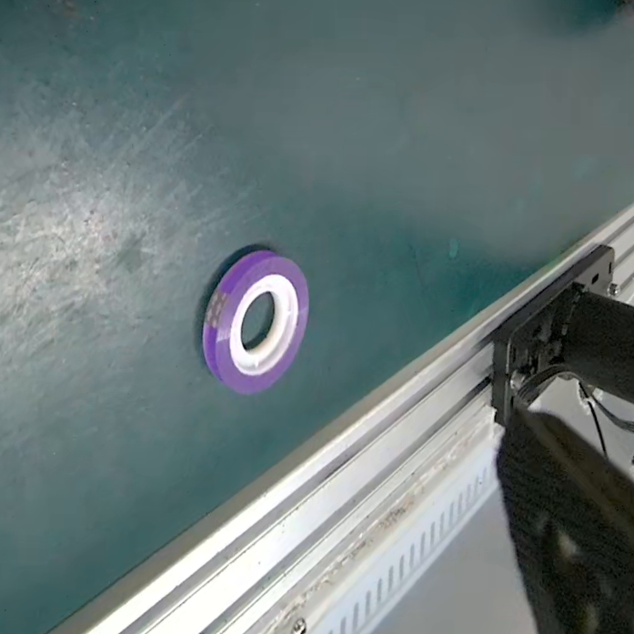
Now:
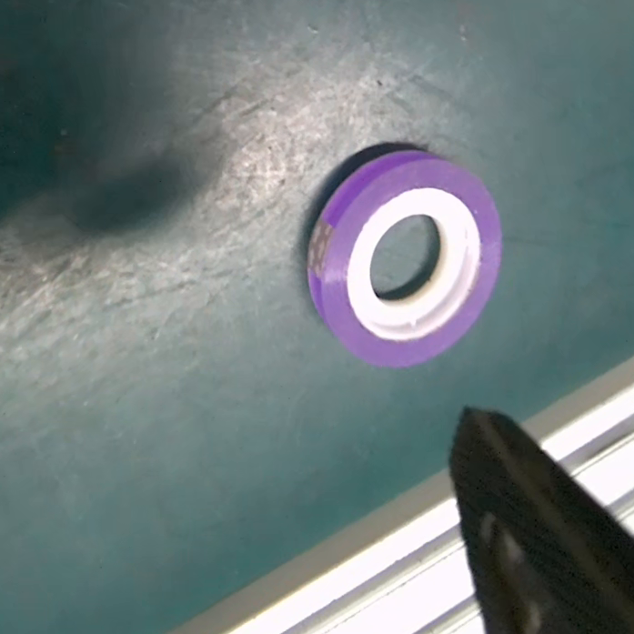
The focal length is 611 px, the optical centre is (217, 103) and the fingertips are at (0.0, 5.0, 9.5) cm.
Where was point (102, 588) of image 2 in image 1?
[33, 575]
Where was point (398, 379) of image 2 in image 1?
[240, 408]
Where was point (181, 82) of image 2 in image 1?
[158, 192]
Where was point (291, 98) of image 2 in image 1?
[209, 211]
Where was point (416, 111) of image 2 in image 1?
[272, 227]
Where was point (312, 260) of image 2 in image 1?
[210, 317]
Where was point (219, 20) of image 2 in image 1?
[184, 157]
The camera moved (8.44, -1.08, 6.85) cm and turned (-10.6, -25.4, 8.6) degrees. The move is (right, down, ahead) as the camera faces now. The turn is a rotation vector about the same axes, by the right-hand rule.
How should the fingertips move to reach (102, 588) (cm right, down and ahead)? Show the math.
In image 1: (33, 575)
Lens distortion: small
Corrected for the turn = (33, 575) rotated by (10.6, 25.4, -8.6) degrees = (371, 412)
Parallax in x = 371 - 102 = 269 px
Pixels from centre = 371 - 217 = 154 px
Depth = (focal length · move right - pixels from centre · move ahead) / parallax = (611 · 8.44 - 154 · 6.85) / 269 = (5156.84 - 1054.9) / 269 = 4101.94 / 269 = 15.2 cm
Right of the camera ≈ -2.9 cm
Down from the camera ≈ 11.3 cm
From the fingertips = (right, down, depth) - fingertips = (-2.9, 11.3, 15.2) - (0.0, 5.0, 9.5) = (-2.9, 6.3, 5.7) cm
Between the fingers? no
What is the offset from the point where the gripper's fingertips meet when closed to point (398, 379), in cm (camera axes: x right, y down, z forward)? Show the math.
In image 1: (240, 408)
Lens distortion: small
Corrected for the turn = (240, 408) rotated by (10.6, 25.4, -8.6) degrees = (565, 279)
Parallax in x = 565 - 398 = 167 px
Pixels from centre = 565 - 217 = 348 px
Depth = (focal length · move right - pixels from centre · move ahead) / parallax = (611 · 8.44 - 348 · 6.85) / 167 = (5156.84 - 2383.8) / 167 = 2773.04 / 167 = 16.6 cm
Right of the camera ≈ 4.9 cm
Down from the camera ≈ 7.0 cm
From the fingertips = (right, down, depth) - fingertips = (4.9, 7.0, 16.6) - (0.0, 5.0, 9.5) = (4.9, 2.0, 7.1) cm
Between the fingers? no
